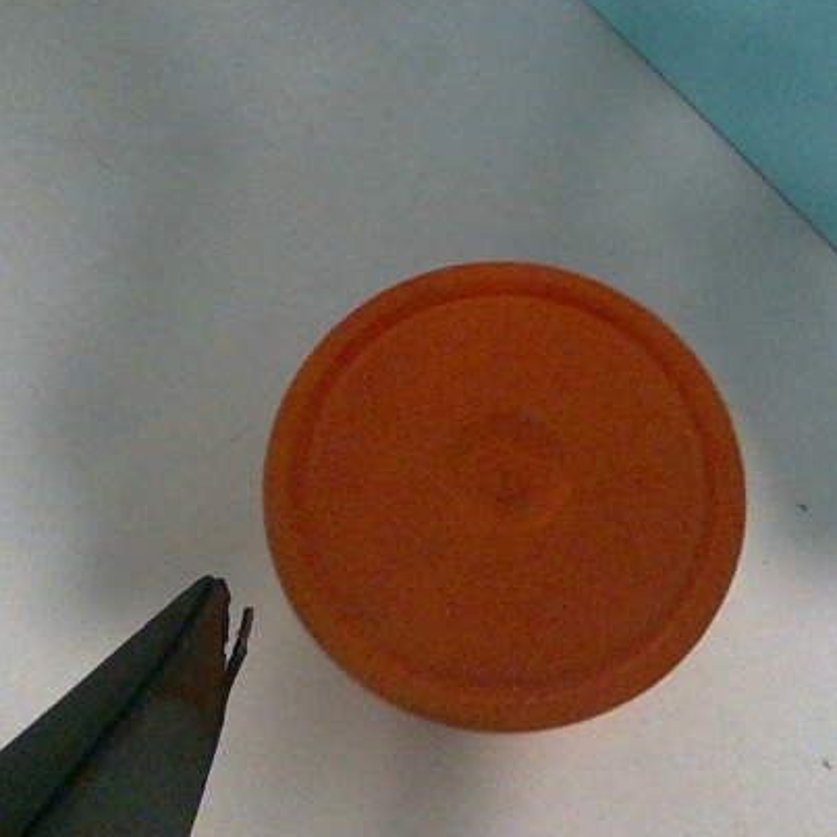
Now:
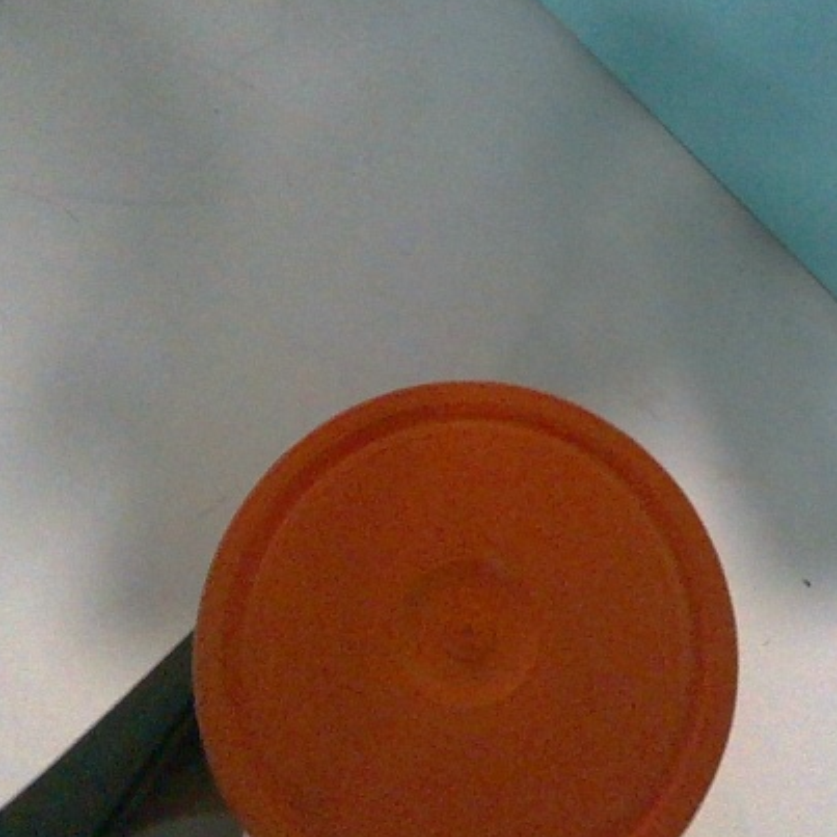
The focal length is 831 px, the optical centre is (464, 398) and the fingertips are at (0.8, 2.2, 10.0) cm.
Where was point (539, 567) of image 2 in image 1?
[571, 419]
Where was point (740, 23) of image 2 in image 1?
[743, 0]
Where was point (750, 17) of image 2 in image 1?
out of view
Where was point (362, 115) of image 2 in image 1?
[380, 70]
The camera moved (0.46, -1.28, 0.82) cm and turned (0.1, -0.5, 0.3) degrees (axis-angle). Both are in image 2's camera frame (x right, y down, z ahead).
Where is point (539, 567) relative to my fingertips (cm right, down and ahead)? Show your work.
In image 1: (571, 419)
Lens distortion: small
Without the rotation = (571, 419) rotated by (-0.1, 0.5, -0.3) degrees = (578, 420)
Parallax in y = 420 - 567 = -147 px
Pixels from centre = 420 - 398 = 22 px
Depth = (focal length · move down - pixels from centre · move ahead) / parallax = (831 · (-1.28) - 22 · 0.82) / (-147) = (-1063.68 - 18.04) / (-147) = -1081.72 / (-147) = 7.4 cm
Right of the camera = (x - centre x) · depth / focal length = (539 - 464) · 7.4 / 831 = 0.7 cm
Down from the camera = (y - centre y) · depth / focal length = (567 - 398) · 7.4 / 831 = 1.5 cm
From the fingertips = (right, down, depth) - fingertips = (0.7, 1.5, 7.4) - (0.8, 2.2, 10.0) = (-0.1, -0.7, -2.6) cm
Between the fingers? no
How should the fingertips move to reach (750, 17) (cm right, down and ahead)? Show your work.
In image 1: out of view, so can't triangulate
Depth by eye ≈ 14.2 cm
Right of the camera = (x - centre x) · depth / focal length = (750 - 464) · 14.2 / 831 = 4.9 cm
Down from the camera = (y - centre y) · depth / focal length = (17 - 398) · 14.2 / 831 = -6.5 cm
From the fingertips = (right, down, depth) - fingertips = (4.9, -6.5, 14.2) - (0.8, 2.2, 10.0) = (4.1, -8.7, 4.2) cm
Between the fingers? no
